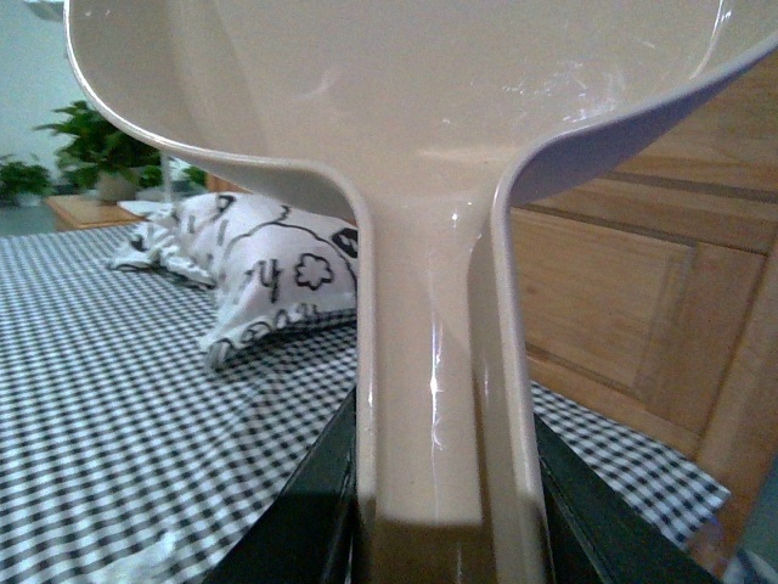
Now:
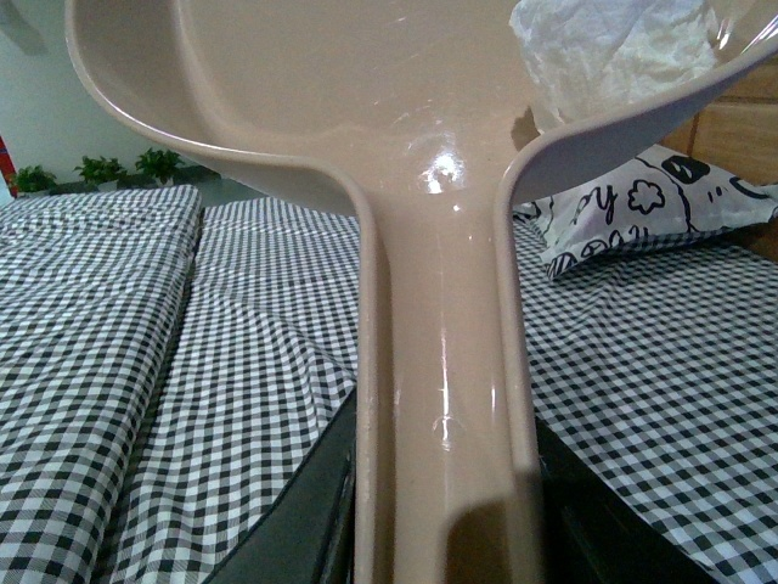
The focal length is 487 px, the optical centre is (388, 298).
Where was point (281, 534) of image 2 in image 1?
on the gripper
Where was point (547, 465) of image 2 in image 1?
on the gripper
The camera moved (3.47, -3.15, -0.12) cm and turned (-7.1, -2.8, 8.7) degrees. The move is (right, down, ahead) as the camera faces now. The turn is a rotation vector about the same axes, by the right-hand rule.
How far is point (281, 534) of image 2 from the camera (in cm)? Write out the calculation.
Match in image 1: it moves with the camera, so can't triangulate
Estimated depth ~ 6.1 cm
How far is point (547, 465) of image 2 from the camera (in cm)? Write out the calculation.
Match in image 1: it moves with the camera, so can't triangulate
Estimated depth ~ 8.0 cm
